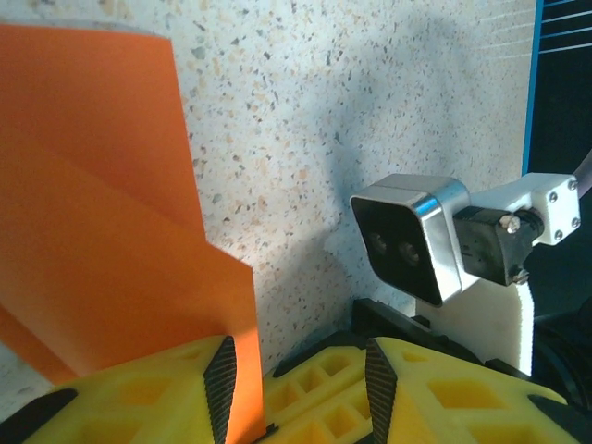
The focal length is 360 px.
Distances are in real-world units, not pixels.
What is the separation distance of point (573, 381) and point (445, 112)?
17.2 cm

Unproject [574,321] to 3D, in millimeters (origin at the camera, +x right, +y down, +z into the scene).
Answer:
(138, 50, 177)

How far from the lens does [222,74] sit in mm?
111

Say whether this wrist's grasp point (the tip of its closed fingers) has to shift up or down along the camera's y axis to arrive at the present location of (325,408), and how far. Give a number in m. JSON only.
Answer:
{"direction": "down", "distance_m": 0.028}

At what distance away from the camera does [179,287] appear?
0.085m

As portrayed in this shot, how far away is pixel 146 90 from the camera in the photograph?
0.293 ft

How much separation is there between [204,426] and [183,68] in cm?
9.0

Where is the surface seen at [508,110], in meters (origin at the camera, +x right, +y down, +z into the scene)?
(0.219, -0.115, 0.368)

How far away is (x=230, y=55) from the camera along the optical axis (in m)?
0.112

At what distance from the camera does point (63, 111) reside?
0.075 meters

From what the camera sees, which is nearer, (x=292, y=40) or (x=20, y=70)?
(x=20, y=70)

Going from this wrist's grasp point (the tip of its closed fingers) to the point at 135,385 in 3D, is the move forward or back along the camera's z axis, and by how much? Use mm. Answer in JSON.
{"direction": "back", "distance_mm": 23}

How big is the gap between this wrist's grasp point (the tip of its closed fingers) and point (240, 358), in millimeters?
18

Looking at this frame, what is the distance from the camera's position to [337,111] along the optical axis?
0.156 metres

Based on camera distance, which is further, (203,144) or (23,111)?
(203,144)

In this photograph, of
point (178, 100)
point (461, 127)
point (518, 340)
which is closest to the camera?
point (178, 100)

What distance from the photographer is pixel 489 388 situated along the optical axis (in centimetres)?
6.4

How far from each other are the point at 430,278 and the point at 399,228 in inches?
0.79

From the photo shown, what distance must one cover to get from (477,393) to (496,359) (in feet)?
0.260

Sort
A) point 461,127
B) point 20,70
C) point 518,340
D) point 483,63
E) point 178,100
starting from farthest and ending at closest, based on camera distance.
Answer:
point 483,63
point 461,127
point 518,340
point 178,100
point 20,70

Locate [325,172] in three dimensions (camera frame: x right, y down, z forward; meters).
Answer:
(0.013, -0.021, 0.155)

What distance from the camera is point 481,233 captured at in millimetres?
110

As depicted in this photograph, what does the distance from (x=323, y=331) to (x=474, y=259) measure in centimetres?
7.9

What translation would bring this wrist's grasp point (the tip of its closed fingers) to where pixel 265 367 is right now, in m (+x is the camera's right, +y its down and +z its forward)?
(-0.013, 0.024, 0.049)

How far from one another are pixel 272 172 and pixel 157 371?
0.080 metres

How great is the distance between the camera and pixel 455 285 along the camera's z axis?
12.4cm

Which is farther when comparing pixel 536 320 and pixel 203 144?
pixel 536 320
